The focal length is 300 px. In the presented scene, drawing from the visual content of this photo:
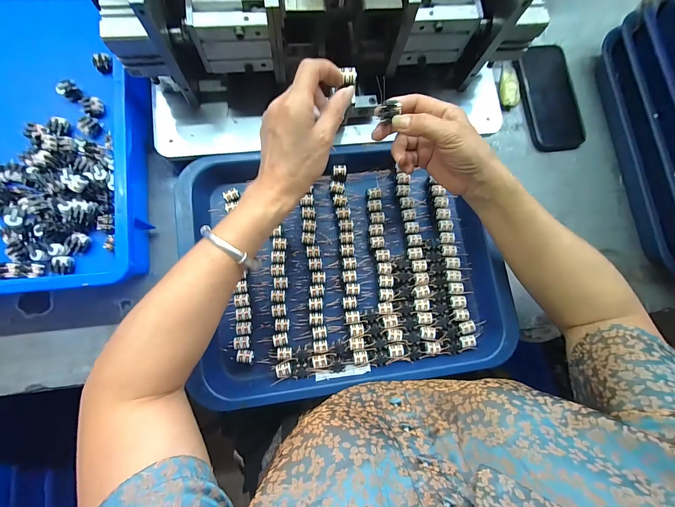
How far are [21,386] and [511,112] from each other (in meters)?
0.740

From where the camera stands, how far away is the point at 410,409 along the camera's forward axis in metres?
0.272

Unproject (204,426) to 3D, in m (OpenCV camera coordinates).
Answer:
(-0.190, 0.247, 0.436)

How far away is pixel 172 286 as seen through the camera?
0.786ft

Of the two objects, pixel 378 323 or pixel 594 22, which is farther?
pixel 594 22

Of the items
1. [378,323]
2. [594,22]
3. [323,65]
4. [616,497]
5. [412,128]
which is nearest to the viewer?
[616,497]

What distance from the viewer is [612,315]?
0.288 metres

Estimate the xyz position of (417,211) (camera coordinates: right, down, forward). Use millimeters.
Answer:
(112, -59, 429)

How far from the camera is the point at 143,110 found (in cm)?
37.7

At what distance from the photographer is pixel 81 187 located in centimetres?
34.8

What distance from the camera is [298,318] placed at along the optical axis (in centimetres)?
38.6

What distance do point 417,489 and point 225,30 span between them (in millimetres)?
401

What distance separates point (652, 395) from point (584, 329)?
0.090 meters

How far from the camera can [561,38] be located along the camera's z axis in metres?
0.497

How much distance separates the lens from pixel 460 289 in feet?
1.255

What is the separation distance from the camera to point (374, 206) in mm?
394

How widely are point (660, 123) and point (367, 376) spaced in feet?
1.625

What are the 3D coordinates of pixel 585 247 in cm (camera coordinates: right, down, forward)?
(24.6, -0.6, 30.0)

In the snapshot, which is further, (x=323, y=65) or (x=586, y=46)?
(x=586, y=46)

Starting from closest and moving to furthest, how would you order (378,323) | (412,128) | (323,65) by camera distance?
(323,65), (412,128), (378,323)

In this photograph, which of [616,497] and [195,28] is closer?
[616,497]

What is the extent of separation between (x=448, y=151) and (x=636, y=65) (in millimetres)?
370

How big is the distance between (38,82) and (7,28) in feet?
0.228
